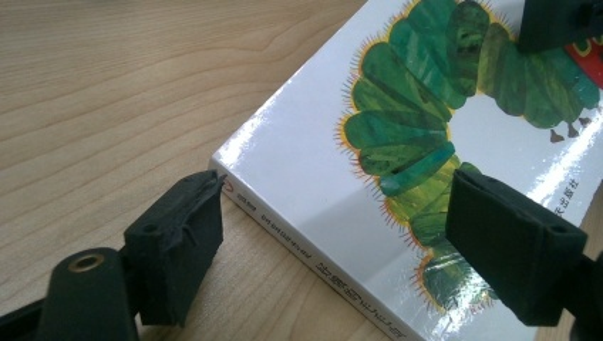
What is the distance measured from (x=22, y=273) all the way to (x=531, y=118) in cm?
22.2

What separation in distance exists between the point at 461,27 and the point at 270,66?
10.5 centimetres

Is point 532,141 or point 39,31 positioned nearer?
point 39,31

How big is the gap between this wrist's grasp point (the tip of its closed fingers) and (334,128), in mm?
31

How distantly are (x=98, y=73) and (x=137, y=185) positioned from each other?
0.189 ft

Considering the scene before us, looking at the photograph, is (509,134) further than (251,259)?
Yes

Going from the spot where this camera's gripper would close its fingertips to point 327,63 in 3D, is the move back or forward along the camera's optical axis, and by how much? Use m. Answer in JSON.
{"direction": "forward", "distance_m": 0.027}

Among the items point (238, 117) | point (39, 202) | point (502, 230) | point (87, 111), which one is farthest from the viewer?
point (238, 117)

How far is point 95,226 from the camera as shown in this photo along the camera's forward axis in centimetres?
10.1

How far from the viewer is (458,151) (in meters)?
0.142

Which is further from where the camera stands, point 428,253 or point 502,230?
point 428,253

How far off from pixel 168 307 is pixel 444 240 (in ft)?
0.329

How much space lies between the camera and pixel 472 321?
0.116 m

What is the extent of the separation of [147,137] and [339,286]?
3.79 inches

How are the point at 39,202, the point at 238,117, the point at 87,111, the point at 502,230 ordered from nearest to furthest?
1. the point at 502,230
2. the point at 39,202
3. the point at 87,111
4. the point at 238,117

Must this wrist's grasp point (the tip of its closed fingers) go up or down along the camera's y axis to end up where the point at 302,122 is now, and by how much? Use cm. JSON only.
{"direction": "up", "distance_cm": 2.7}

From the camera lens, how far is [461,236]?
88 millimetres

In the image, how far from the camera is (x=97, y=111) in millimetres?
123

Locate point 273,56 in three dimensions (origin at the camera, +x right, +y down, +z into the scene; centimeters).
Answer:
(-1.6, -6.6, 17.8)

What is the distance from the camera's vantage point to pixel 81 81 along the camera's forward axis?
12.7cm

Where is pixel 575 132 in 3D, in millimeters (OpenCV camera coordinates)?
(147, -20, 165)

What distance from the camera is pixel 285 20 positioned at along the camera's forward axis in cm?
20.1

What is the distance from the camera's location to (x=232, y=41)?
172mm

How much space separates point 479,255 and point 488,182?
1.9 cm

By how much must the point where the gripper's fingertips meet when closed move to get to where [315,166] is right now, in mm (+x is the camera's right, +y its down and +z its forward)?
(-4, -9, 10)

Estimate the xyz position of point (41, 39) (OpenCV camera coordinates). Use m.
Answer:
(-0.111, -0.056, 0.130)

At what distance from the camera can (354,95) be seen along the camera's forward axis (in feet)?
0.455
